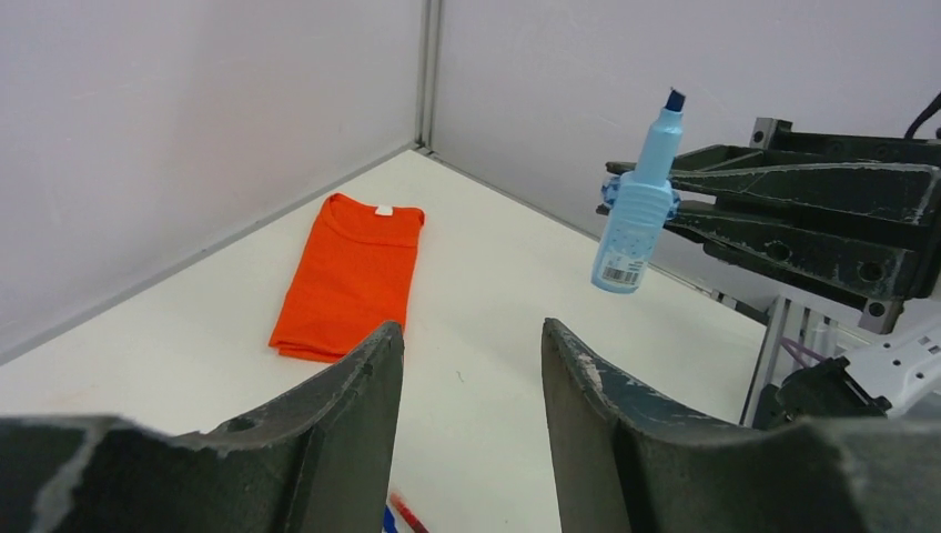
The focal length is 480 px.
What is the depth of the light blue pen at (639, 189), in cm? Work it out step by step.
Physical size ≈ 1.9 cm
Endpoints: (620, 183), (673, 200)
Apparent size = √((673 - 620)² + (200 - 183)²) = 56 px
Distance from the camera = focal length · physical size / apparent size = 480 · 1.9 / 56 = 16.3 cm
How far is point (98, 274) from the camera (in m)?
0.583
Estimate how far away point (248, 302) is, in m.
0.617
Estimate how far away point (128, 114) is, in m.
0.529
